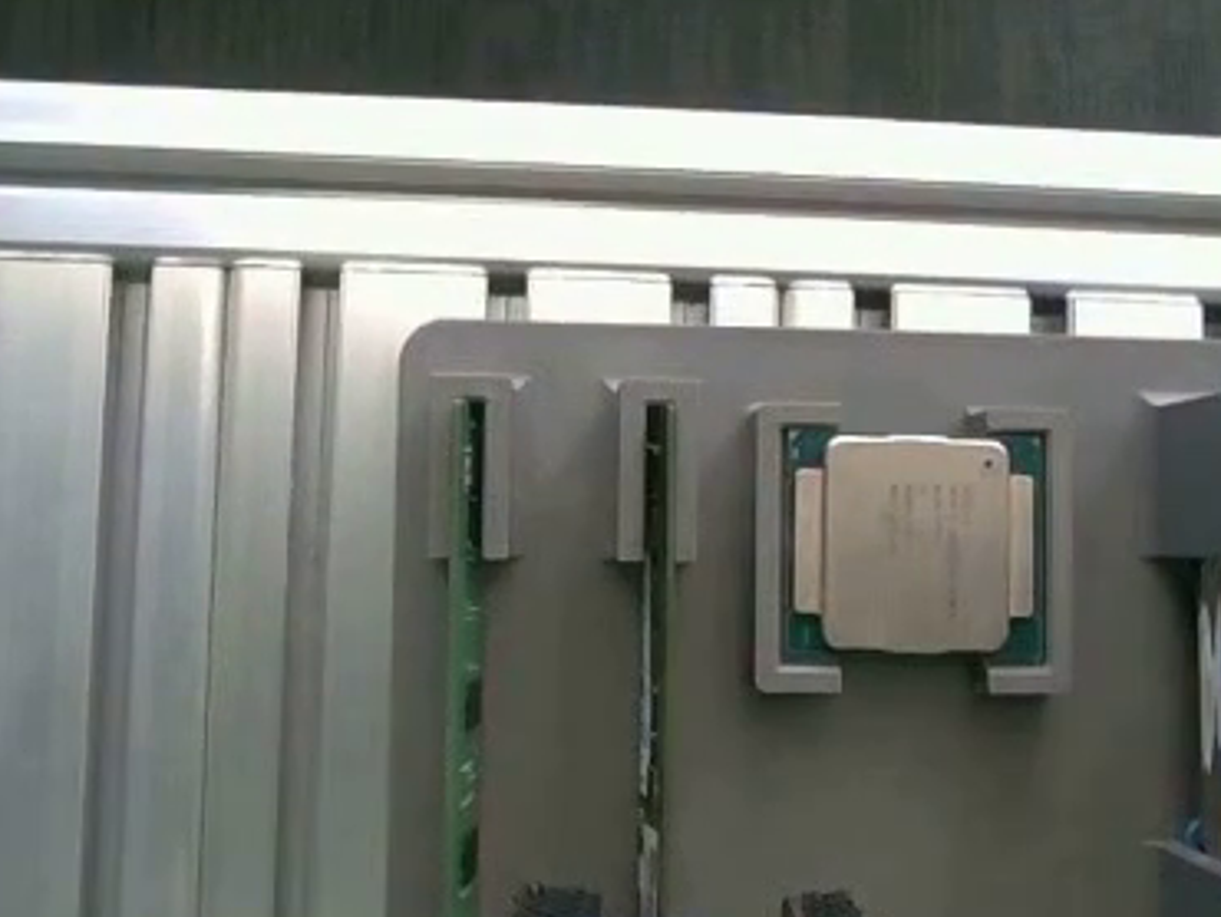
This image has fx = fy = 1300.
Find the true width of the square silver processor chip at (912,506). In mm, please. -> 38 mm.
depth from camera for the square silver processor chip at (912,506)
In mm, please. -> 261 mm.
